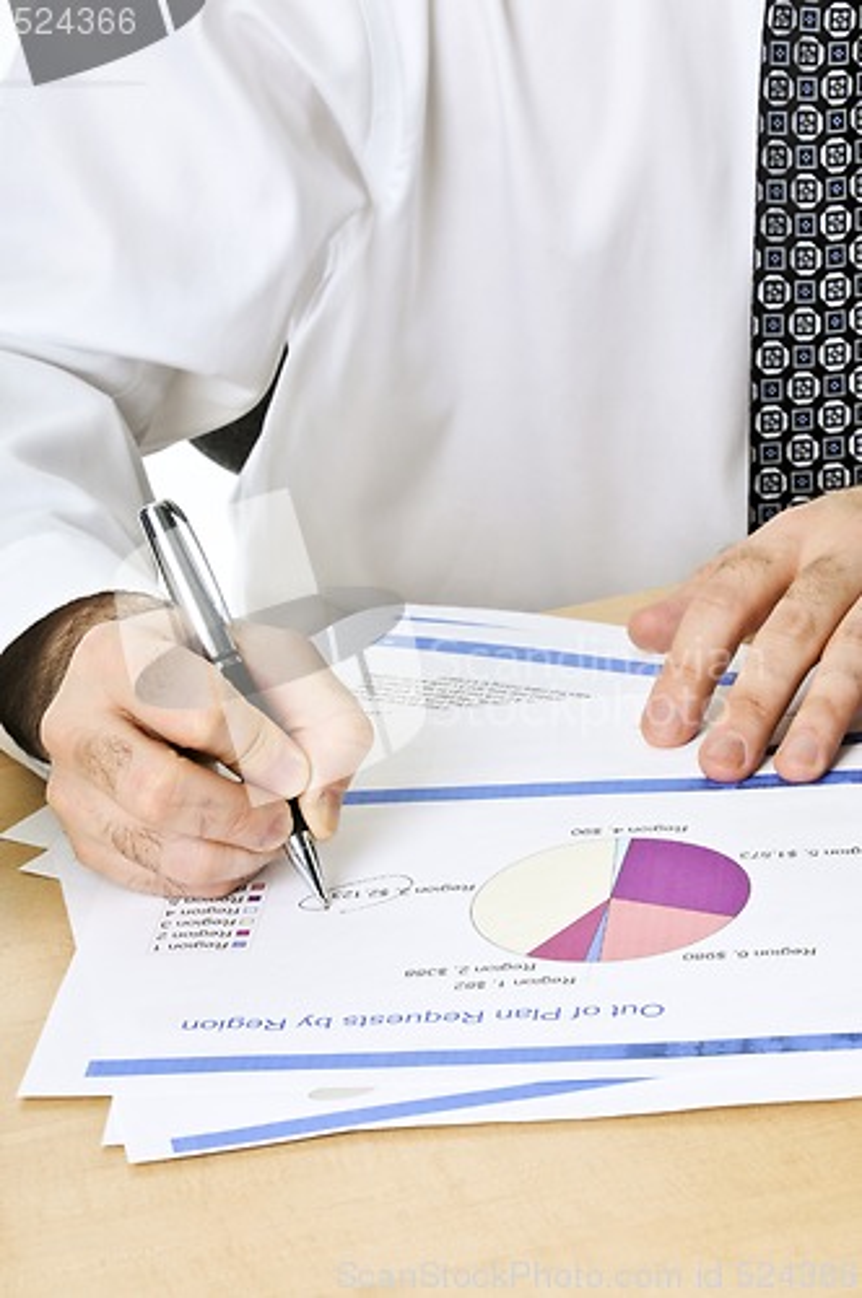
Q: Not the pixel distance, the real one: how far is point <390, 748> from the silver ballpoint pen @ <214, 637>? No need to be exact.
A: 3 in
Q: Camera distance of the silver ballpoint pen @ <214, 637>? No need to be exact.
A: 29 in
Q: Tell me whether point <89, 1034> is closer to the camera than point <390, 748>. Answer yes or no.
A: yes
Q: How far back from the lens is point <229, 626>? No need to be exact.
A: 29 in
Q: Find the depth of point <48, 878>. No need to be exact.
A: 30 in
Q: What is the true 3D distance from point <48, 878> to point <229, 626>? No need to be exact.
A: 4 in
